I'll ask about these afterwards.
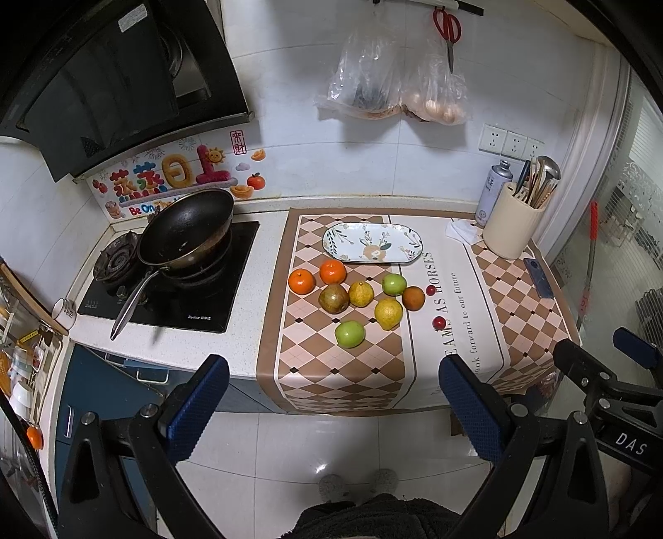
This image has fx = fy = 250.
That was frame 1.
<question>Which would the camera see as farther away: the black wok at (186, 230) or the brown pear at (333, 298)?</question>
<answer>black wok</answer>
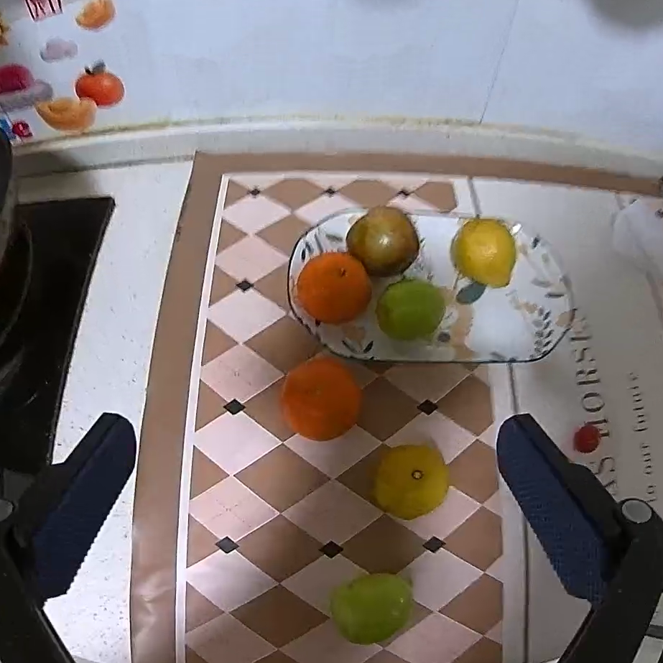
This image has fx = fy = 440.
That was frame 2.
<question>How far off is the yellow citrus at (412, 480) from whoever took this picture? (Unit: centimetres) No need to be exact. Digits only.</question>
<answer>29</answer>
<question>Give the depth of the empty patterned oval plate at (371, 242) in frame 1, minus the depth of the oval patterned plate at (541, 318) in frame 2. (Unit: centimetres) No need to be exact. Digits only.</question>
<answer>33</answer>
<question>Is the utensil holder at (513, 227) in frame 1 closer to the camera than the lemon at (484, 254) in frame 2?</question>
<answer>No.</answer>
